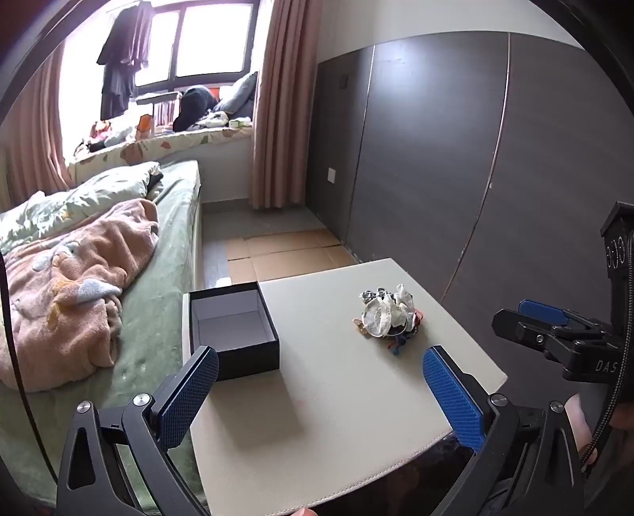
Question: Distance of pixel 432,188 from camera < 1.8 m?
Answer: yes

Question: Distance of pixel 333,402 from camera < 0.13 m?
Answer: no

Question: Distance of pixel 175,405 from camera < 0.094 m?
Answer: yes

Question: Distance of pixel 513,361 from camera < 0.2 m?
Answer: no

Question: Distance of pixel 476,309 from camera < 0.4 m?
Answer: no

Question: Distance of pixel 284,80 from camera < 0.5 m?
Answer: no

